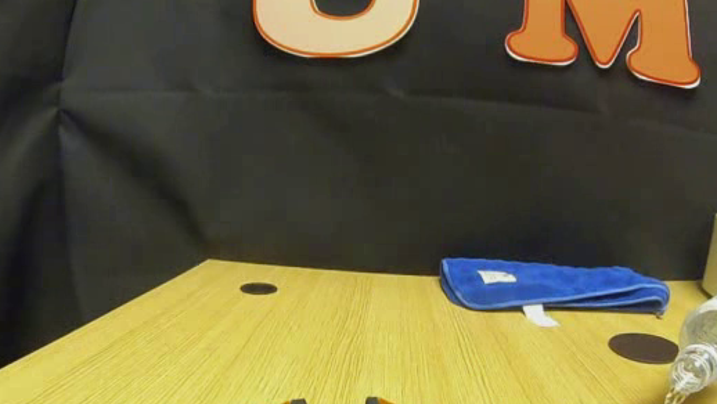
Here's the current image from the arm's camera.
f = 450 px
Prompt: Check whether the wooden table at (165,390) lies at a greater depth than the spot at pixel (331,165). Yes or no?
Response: No.

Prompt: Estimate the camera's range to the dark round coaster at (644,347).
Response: Around 42.1 centimetres.

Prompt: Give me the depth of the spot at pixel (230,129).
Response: The camera is 70.0 centimetres from the spot at pixel (230,129).

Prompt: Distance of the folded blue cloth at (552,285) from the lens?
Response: 61.9 centimetres, roughly.

